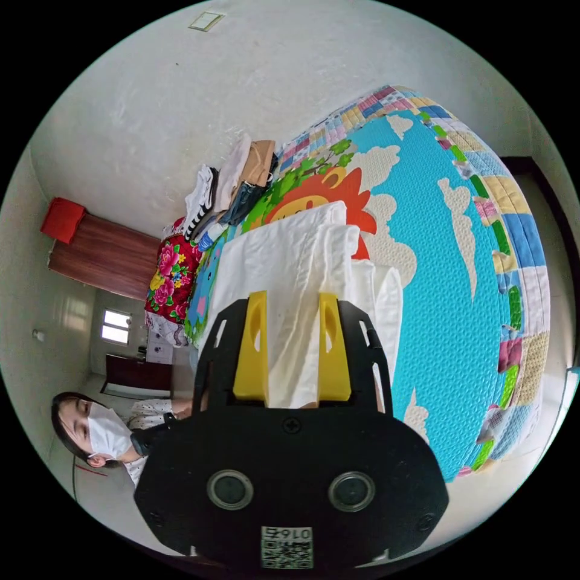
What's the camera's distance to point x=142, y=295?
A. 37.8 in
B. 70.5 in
B

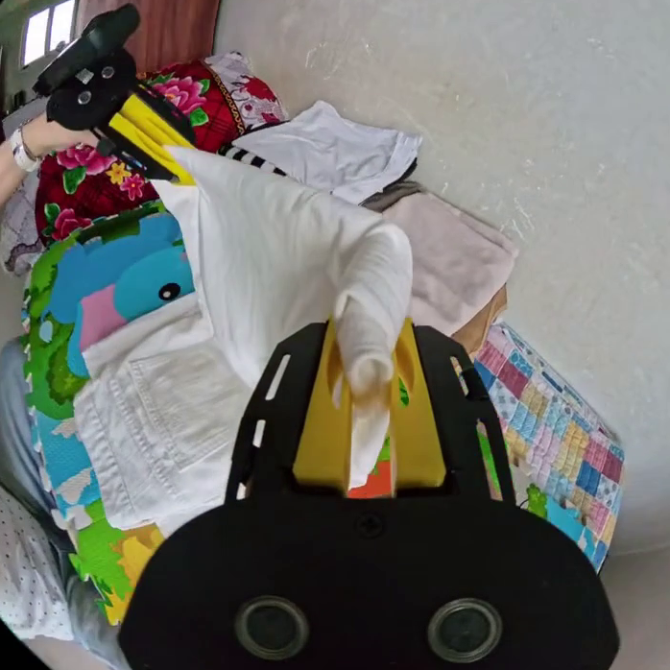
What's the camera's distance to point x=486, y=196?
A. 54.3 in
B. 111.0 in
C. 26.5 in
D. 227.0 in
C

